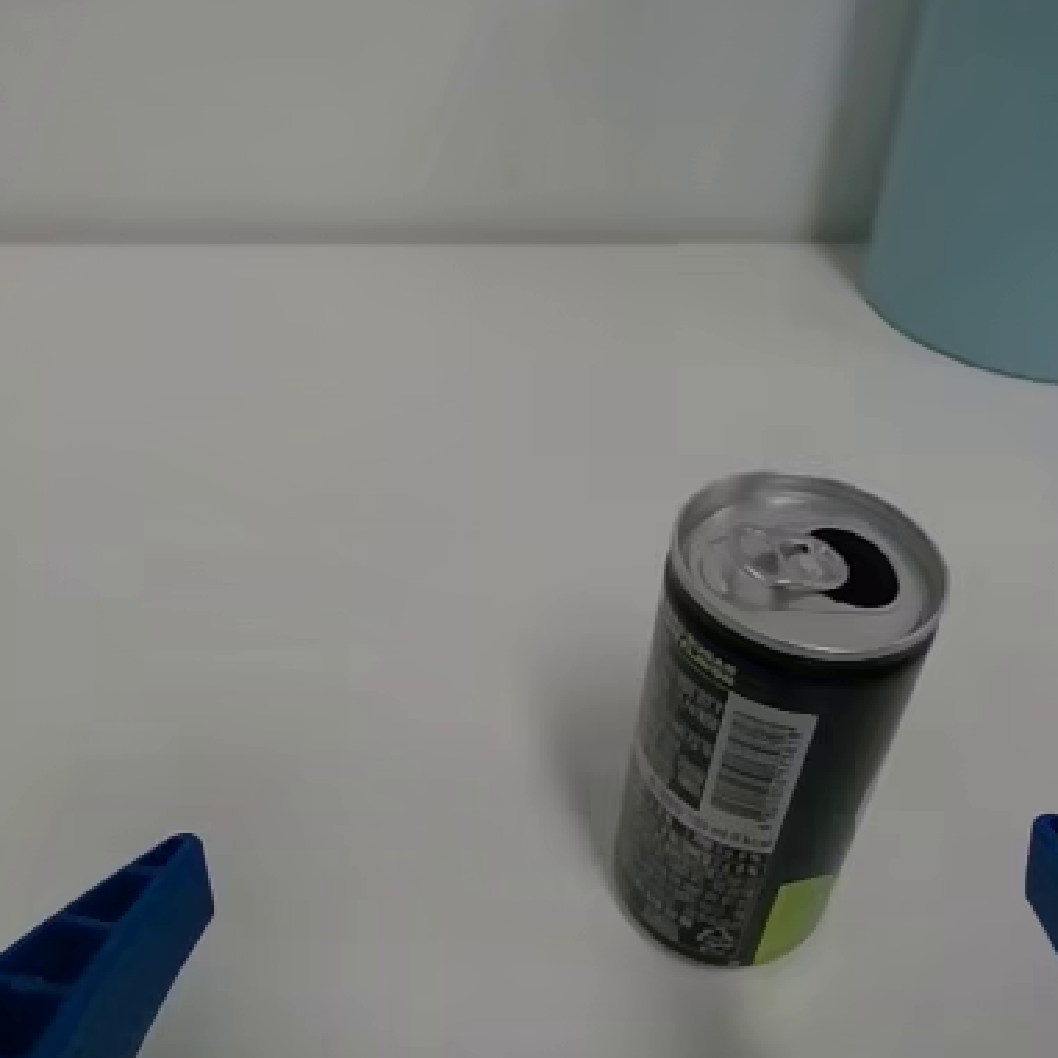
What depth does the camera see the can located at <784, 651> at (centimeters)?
18.8 centimeters
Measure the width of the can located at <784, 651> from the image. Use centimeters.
4.8 centimeters
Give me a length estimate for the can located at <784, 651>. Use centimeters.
11.0 centimeters
